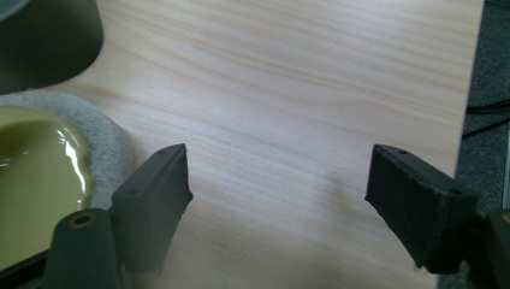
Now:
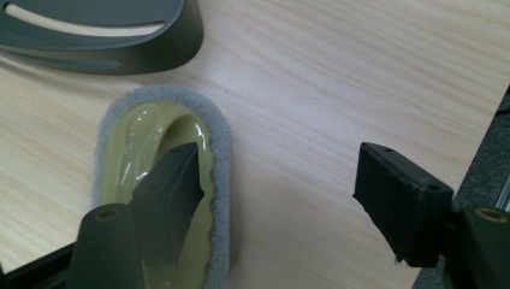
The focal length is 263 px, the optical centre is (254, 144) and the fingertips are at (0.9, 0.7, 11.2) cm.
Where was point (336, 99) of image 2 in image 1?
[270, 94]
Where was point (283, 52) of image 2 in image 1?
[201, 49]
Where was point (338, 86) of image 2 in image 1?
[271, 79]
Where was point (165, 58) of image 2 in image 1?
[46, 70]
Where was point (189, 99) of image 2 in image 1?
[62, 106]
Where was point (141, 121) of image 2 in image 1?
out of view
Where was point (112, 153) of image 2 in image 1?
out of view
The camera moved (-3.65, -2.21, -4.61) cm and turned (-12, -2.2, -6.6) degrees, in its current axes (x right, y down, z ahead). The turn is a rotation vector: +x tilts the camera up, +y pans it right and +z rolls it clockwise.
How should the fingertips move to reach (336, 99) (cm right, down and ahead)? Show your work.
Same point in image 1: (270, 94)
Lens distortion: small
Corrected for the turn = (270, 94) rotated by (12, 2.2, 6.6) degrees = (291, 36)
Parallax in y = 36 - 99 = -63 px
Pixels from centre = 36 - 144 = -108 px
Depth = (focal length * move down - pixels from centre * move ahead) / parallax = (263 * (-2.21) - (-108) * (-4.61)) / (-63) = (-581.23 - 497.88) / (-63) = -1079.11 / (-63) = 17.1 cm
Right of the camera = (x - centre x) * depth / focal length = (336 - 254) * 17.1 / 263 = 5.3 cm
Down from the camera = (y - centre y) * depth / focal length = (99 - 144) * 17.1 / 263 = -2.9 cm
Offset = (right, down, depth) - fingertips = (5.3, -2.9, 17.1) - (0.9, 0.7, 11.2) = (4.4, -3.6, 5.9) cm
Would closing now pinch that exact spot? no
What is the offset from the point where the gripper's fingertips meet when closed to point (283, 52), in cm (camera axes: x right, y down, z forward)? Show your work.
Same point in image 1: (201, 49)
Lens distortion: small
Corrected for the turn = (201, 49) rotated by (12, 2.2, 6.6) degrees = (222, -24)
Parallax in y = -24 - 52 = -76 px
Pixels from centre = -24 - 144 = -168 px
Depth = (focal length * move down - pixels from centre * move ahead) / parallax = (263 * (-2.21) - (-168) * (-4.61)) / (-76) = (-581.23 - 774.48) / (-76) = -1355.71 / (-76) = 17.8 cm
Right of the camera = (x - centre x) * depth / focal length = (283 - 254) * 17.8 / 263 = 2.0 cm
Down from the camera = (y - centre y) * depth / focal length = (52 - 144) * 17.8 / 263 = -6.2 cm
Offset = (right, down, depth) - fingertips = (2.0, -6.2, 17.8) - (0.9, 0.7, 11.2) = (1.1, -6.9, 6.6) cm
Would closing now pinch that exact spot? no
